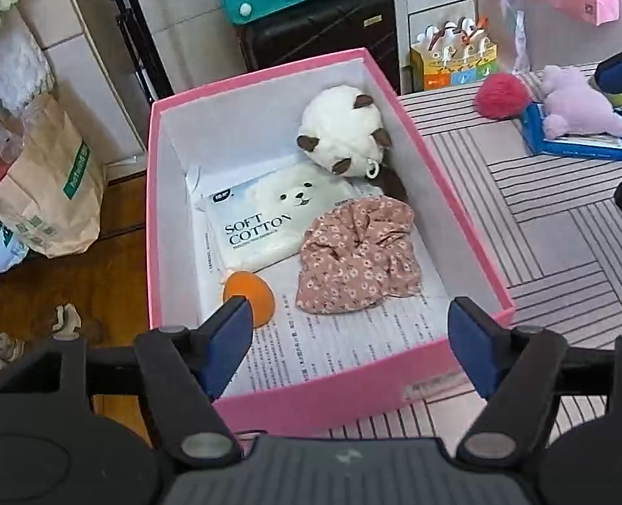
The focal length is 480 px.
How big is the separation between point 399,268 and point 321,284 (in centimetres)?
6.1

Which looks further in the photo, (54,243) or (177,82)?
(177,82)

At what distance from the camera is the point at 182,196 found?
1.463 ft

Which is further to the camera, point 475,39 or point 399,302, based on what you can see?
point 475,39

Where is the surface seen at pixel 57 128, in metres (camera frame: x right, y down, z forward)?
(-0.641, -0.291, 1.066)

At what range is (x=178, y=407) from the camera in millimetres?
78

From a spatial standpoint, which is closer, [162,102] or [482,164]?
[162,102]

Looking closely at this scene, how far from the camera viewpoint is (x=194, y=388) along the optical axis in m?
0.09

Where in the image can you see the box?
(463, 242)

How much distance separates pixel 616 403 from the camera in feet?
0.22

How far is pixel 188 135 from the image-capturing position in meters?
0.45

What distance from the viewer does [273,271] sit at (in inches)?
16.21

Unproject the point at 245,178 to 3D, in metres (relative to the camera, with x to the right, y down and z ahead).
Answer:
(-0.066, -0.074, 0.478)

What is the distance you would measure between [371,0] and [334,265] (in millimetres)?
824

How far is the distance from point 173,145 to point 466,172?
0.29 m

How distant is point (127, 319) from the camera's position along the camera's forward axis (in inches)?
47.24

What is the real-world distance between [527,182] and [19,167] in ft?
3.29

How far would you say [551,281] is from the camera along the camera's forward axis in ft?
1.20
